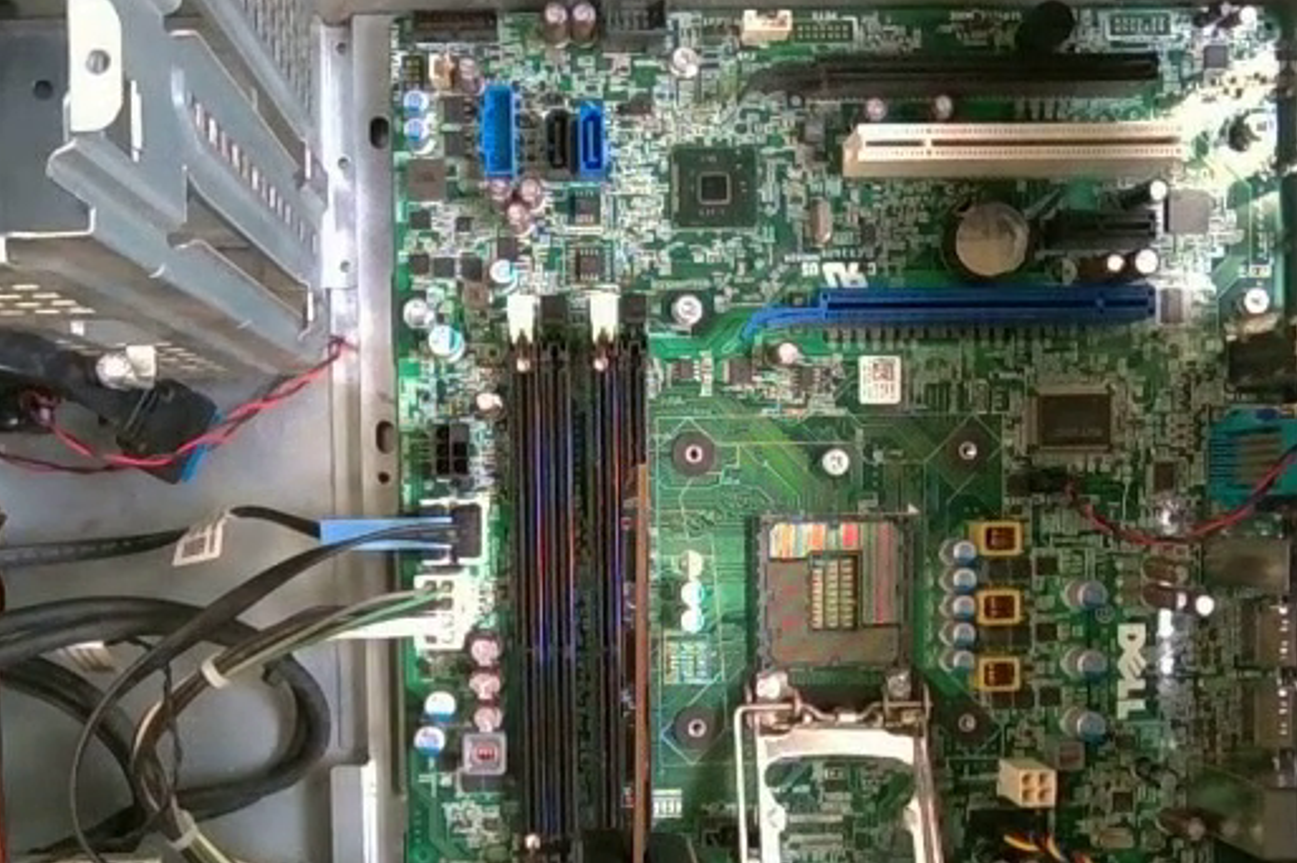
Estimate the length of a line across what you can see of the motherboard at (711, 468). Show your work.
Actual span ≈ 23.2 cm
Endpoints: (402, 468), (1270, 468)
Apparent span = 1270 - 402 = 868 px
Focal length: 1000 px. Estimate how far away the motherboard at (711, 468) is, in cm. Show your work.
Distance from the camera = focal length · actual span / apparent span = 1000 · 23.2 / 868 = 26.7 cm
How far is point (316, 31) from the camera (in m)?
0.272
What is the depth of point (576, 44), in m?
0.266
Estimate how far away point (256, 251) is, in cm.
21.5
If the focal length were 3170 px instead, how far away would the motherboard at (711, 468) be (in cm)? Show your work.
Distance from the camera = focal length · actual span / apparent span = 3170 · 23.2 / 868 = 84.7 cm
